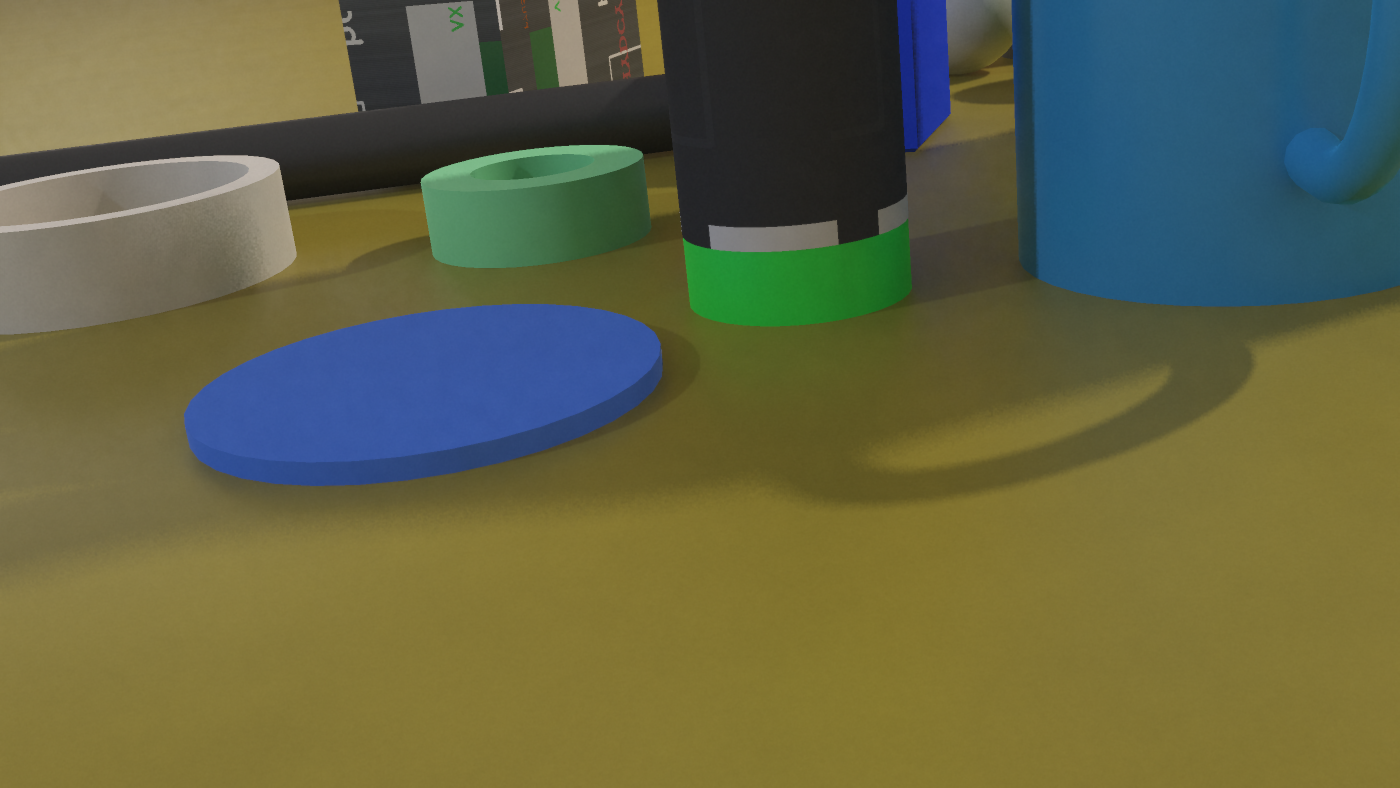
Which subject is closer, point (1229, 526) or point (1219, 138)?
point (1229, 526)

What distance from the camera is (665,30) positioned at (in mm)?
279

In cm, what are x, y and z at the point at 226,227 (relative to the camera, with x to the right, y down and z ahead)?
(-11.5, -4.0, 35.3)

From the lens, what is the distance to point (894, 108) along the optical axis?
0.281m

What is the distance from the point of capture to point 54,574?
0.205m

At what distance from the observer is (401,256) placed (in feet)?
1.232

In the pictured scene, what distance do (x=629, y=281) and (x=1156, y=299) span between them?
116 mm

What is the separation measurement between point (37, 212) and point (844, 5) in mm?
250

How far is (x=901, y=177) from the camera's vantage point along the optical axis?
0.941ft

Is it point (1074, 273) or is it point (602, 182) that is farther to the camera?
point (602, 182)

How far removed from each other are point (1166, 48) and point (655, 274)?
4.88 inches

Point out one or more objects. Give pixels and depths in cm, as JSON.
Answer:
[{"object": "coaster", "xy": [423, 394], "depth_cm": 25.2}]

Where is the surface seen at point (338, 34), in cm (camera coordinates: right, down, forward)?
(-28.7, -28.6, 115.4)

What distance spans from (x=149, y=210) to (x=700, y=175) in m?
0.141

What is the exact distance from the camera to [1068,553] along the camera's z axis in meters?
0.180

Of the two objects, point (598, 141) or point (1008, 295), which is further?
point (598, 141)

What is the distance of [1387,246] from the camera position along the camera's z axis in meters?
0.264

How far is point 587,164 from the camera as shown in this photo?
0.381m
